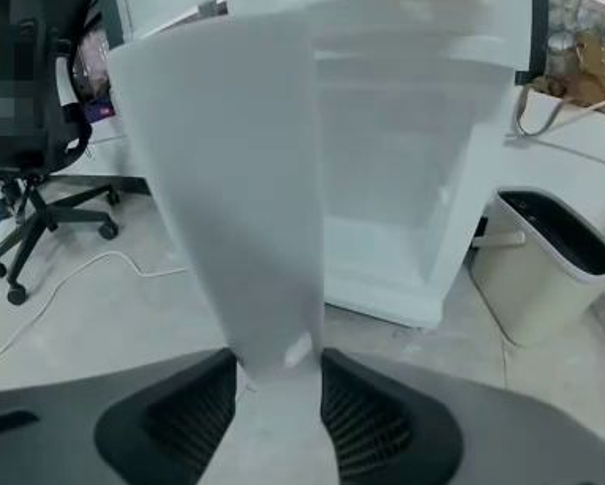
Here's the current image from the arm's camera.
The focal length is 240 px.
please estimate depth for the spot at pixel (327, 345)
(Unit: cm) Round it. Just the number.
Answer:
40
